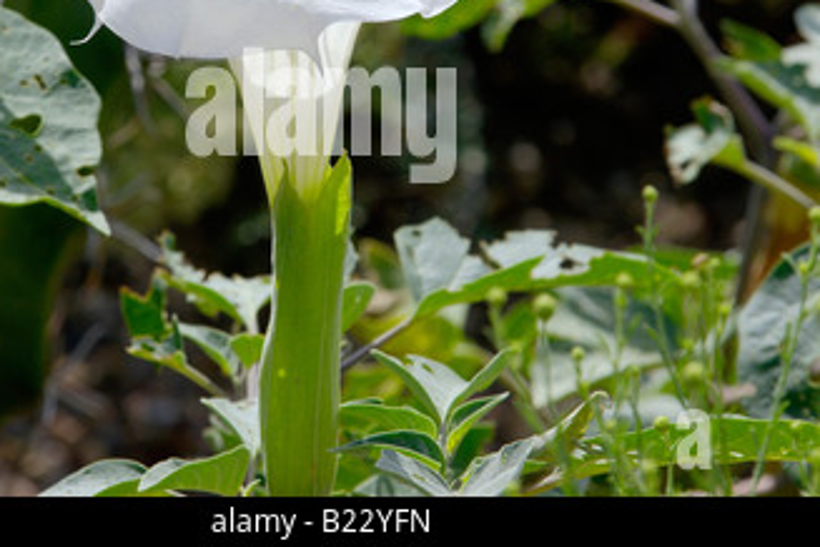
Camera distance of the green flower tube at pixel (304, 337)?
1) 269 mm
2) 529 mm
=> 2
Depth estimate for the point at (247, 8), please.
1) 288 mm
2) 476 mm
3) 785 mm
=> 2
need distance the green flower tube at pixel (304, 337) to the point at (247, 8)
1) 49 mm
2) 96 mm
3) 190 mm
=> 2
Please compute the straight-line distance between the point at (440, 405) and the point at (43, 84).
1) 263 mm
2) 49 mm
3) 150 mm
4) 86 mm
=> 3
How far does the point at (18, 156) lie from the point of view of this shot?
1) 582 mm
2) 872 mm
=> 1
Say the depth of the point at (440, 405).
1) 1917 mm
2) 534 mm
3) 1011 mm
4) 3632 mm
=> 2
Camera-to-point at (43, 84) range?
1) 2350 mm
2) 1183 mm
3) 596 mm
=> 3
